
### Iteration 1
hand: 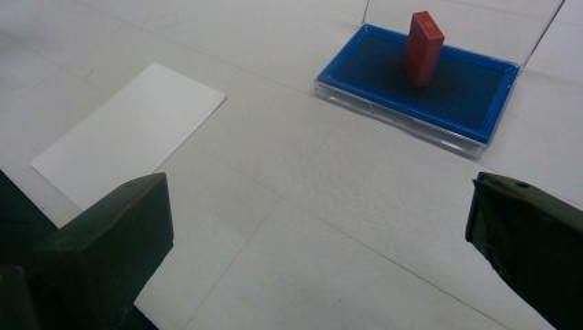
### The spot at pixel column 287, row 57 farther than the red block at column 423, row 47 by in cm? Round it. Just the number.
9

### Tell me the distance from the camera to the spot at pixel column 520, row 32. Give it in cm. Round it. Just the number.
27

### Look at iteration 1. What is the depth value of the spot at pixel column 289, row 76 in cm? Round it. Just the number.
28

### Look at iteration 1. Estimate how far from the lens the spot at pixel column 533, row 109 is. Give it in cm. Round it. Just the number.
23


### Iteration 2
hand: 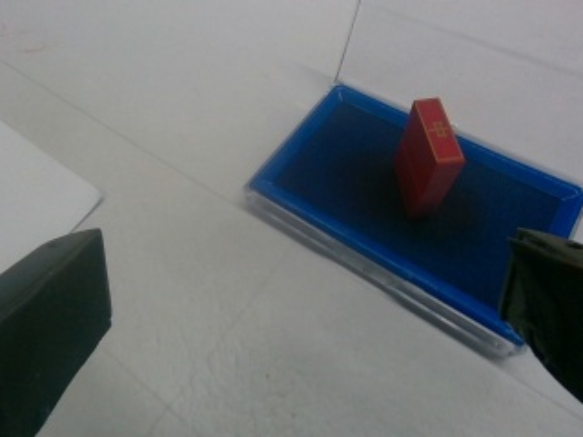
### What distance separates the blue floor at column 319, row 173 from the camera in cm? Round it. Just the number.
20


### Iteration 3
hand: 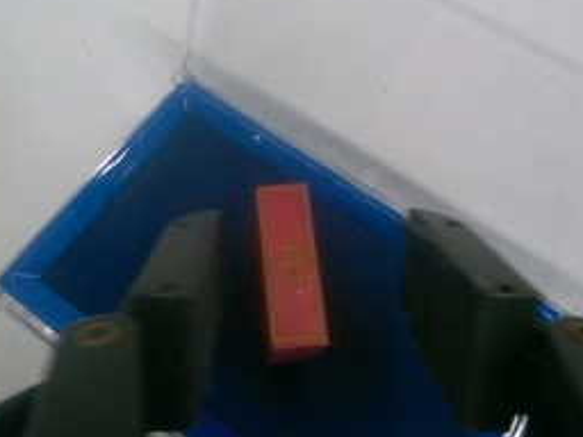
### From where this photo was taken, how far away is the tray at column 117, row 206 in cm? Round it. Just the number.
14

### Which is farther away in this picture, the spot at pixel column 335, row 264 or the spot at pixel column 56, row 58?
spot at pixel column 56, row 58

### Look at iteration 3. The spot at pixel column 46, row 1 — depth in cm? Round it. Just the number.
19

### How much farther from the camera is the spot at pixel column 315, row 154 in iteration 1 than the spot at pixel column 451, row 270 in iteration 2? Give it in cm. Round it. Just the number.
5

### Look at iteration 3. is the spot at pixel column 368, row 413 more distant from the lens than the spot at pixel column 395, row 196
no

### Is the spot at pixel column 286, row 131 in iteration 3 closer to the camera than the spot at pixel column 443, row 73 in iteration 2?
yes

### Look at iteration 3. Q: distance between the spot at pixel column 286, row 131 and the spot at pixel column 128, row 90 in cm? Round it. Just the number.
6

